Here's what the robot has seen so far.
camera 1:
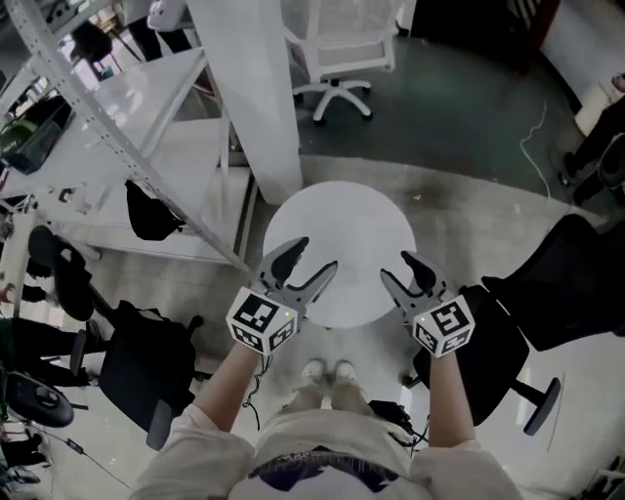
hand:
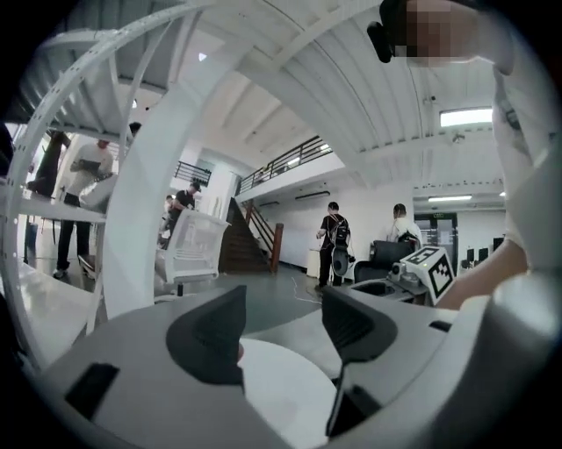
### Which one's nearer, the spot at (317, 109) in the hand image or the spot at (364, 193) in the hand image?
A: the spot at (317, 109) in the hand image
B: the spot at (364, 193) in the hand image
A

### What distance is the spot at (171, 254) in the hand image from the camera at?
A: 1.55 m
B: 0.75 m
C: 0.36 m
B

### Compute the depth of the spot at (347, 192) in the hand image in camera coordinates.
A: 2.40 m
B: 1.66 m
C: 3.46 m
C

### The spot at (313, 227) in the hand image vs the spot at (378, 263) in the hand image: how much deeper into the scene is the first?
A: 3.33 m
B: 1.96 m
A

